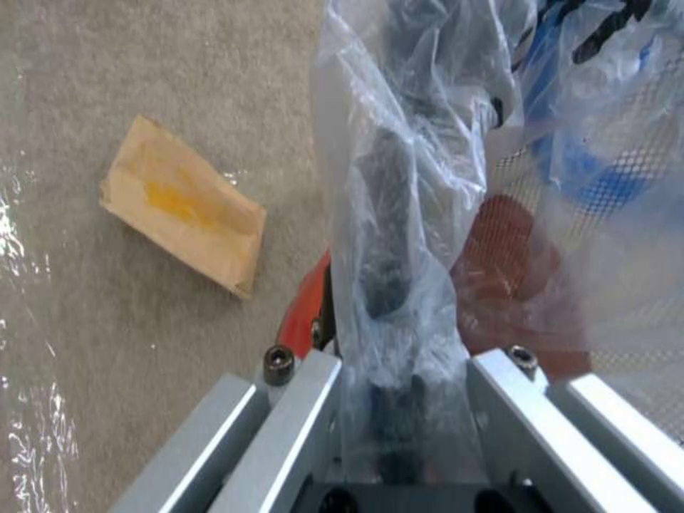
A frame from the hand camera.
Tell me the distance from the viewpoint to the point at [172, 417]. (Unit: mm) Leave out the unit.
343
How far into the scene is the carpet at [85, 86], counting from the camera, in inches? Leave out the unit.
15.8
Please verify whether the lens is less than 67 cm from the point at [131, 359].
yes
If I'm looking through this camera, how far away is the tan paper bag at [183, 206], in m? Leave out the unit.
0.338
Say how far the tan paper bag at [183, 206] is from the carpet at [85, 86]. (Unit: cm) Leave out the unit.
19.2
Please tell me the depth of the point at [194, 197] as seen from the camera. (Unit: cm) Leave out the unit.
34.0
